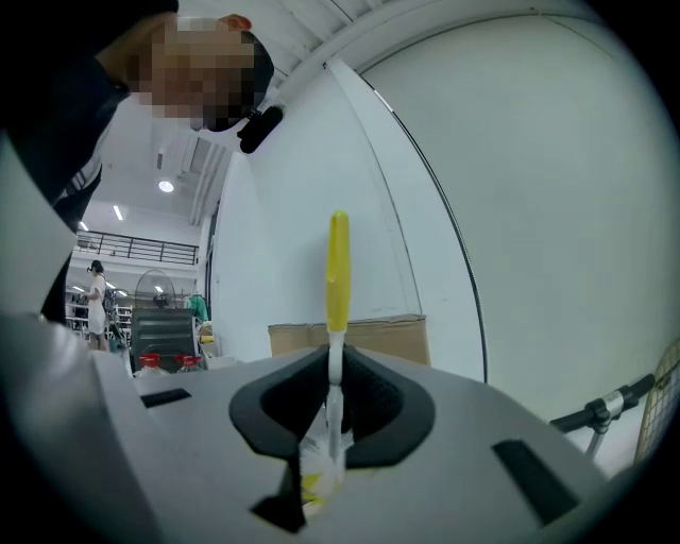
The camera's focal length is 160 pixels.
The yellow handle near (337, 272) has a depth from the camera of 0.11 m.
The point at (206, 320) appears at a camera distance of 3.07 m.
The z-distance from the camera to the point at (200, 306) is 3.10 m.
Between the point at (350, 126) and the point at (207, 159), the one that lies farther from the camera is the point at (207, 159).
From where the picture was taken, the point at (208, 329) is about 1.82 m away.
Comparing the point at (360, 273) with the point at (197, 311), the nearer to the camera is the point at (360, 273).
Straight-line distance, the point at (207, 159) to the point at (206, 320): 4.10 m.
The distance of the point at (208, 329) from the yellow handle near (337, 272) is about 2.62 m.
